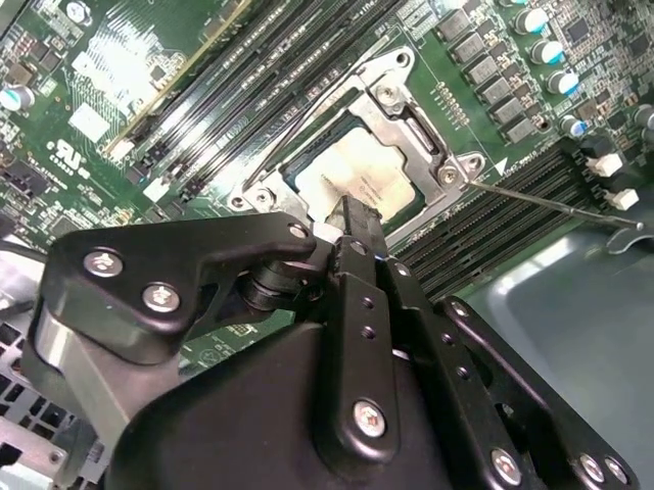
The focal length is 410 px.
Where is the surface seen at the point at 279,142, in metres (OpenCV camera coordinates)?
(-0.020, -0.044, 0.176)

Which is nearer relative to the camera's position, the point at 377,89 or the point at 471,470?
the point at 471,470

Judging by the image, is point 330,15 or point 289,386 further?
point 330,15

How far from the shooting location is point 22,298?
0.761ft

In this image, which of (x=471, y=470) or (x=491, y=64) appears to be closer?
(x=471, y=470)

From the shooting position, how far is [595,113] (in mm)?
174

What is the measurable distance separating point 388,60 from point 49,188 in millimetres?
164

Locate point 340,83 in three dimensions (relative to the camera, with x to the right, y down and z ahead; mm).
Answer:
(6, -66, 166)

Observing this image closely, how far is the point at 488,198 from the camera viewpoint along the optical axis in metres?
0.189

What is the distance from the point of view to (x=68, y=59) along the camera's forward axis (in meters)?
0.161

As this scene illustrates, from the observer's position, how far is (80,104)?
16.9 cm

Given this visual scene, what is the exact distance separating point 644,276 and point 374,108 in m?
0.133

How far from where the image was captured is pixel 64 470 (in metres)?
0.171

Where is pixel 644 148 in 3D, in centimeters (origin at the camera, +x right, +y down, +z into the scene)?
(14.6, -4.3, 18.3)

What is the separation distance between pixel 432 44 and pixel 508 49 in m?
0.031

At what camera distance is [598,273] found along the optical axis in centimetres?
18.3

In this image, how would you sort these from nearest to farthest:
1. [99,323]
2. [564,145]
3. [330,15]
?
[99,323] < [330,15] < [564,145]

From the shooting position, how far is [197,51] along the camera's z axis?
15.8 centimetres

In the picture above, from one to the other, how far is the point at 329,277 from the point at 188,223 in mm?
40

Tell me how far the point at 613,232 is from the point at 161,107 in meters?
0.211

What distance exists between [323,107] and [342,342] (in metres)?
0.121

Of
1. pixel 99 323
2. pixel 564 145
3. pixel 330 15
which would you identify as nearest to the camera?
pixel 99 323

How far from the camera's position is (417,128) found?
0.557 feet
